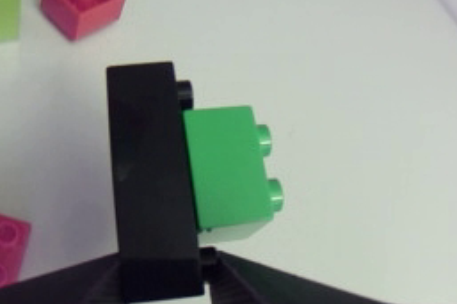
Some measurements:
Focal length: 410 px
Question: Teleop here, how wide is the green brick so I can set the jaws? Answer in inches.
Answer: 0.9 inches.

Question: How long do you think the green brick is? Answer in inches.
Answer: 1.4 inches.

